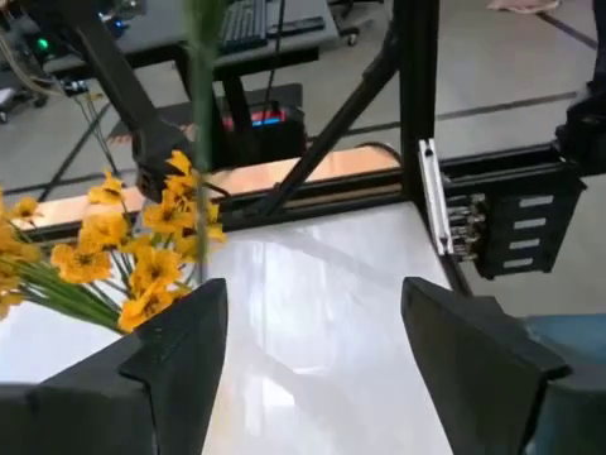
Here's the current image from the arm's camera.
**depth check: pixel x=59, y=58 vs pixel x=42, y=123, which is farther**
pixel x=42, y=123

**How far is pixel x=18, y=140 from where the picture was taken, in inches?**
131.2

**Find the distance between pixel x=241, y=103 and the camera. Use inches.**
63.6

